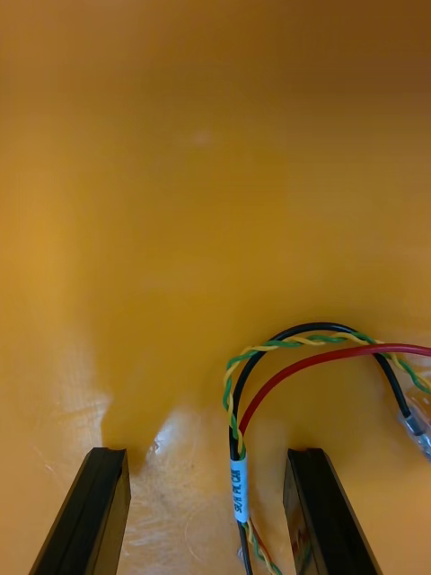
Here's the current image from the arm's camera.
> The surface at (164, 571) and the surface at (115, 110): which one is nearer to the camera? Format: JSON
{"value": "surface at (115, 110)"}
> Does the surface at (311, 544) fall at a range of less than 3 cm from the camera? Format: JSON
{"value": false}
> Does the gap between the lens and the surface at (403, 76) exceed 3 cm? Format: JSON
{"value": true}
